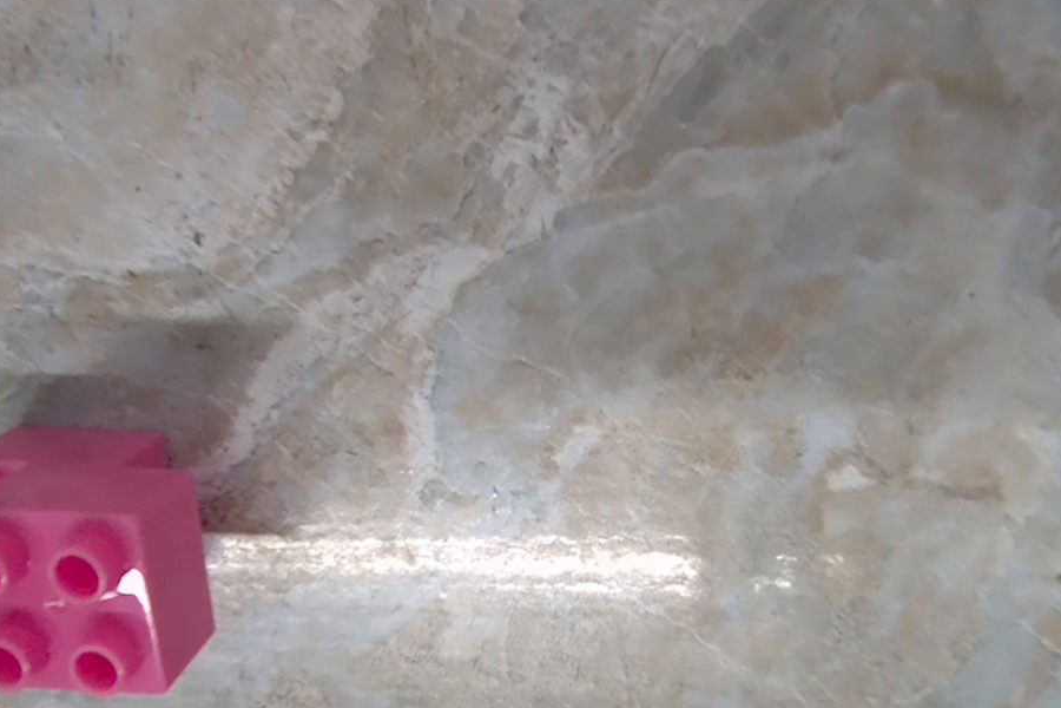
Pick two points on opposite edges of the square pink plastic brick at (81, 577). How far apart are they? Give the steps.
Real size ~ 4.9 cm
Opposite edges: (78, 431), (85, 691)
Size in the image = sqrt((85 - 78)**2 + (691 - 431)**2) = 260 px
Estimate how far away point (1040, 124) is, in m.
0.14
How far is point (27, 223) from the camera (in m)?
0.15
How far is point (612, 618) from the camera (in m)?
0.17
